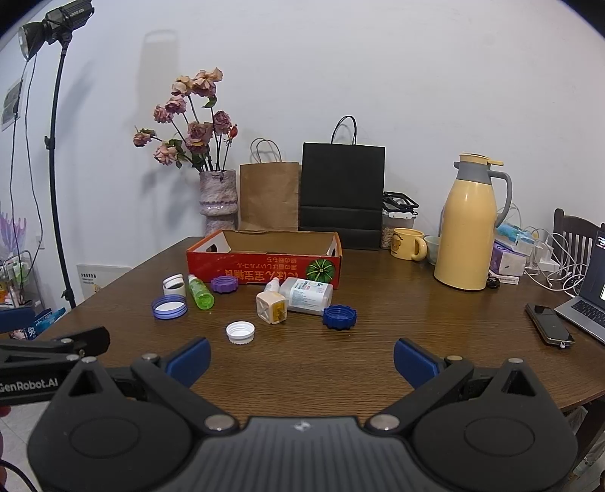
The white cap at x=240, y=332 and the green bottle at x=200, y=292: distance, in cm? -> My estimate is 13.4 cm.
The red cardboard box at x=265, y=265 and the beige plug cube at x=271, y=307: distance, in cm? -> My estimate is 15.4 cm.
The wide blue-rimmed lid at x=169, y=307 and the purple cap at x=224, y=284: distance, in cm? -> My estimate is 11.8 cm.
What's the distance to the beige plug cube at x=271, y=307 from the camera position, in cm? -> It's about 42.6 cm away.
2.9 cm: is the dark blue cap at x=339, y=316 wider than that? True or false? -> True.
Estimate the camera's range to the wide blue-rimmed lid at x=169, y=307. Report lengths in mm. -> The camera is 462 mm from the wide blue-rimmed lid at x=169, y=307.
